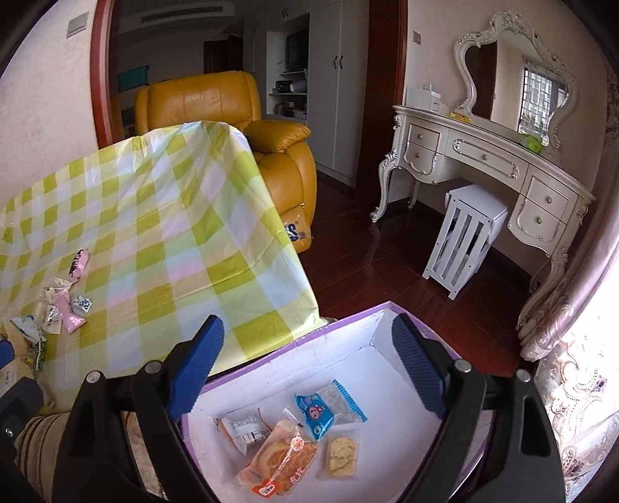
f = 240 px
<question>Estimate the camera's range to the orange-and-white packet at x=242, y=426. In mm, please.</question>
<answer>around 242 mm</answer>
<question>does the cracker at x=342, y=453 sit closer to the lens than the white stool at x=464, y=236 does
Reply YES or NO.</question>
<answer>YES</answer>
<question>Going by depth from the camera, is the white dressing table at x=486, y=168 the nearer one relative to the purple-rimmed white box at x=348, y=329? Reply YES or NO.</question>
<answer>NO</answer>
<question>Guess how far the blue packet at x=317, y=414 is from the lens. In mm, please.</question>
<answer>around 253 mm</answer>
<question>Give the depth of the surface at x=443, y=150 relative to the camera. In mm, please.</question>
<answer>around 993 mm</answer>
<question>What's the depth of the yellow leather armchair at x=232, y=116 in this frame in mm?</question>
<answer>around 1271 mm</answer>
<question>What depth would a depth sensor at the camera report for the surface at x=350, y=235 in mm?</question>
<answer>around 1468 mm</answer>
